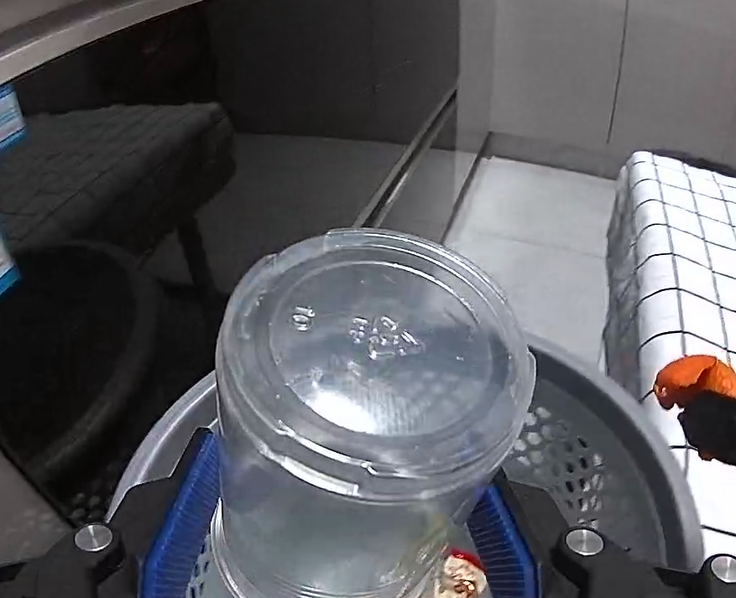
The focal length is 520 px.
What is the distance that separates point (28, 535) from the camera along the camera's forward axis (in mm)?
175

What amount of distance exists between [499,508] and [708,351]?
0.926 feet

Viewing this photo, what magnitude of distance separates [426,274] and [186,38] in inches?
7.68

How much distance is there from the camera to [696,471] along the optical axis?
8.78 inches

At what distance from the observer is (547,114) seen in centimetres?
132.4

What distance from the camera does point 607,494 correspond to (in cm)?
24.4

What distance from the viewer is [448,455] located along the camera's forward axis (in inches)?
3.03

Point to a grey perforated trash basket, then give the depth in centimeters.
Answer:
(634, 420), 22.6 centimeters

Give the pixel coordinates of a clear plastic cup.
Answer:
(365, 429)

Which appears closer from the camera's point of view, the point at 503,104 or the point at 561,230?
the point at 561,230

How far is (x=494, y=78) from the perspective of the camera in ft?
4.315

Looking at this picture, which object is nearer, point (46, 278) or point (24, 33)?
point (24, 33)

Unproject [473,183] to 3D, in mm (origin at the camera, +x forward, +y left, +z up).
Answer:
(1344, -286, 311)

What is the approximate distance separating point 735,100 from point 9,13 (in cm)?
152.0

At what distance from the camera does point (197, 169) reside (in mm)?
252

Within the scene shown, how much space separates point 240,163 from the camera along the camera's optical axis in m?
0.290

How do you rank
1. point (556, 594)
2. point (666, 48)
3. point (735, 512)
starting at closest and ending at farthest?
point (556, 594)
point (735, 512)
point (666, 48)

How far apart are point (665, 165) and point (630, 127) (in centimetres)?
90.4

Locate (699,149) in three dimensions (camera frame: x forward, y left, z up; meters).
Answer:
(1.189, -0.936, 0.421)
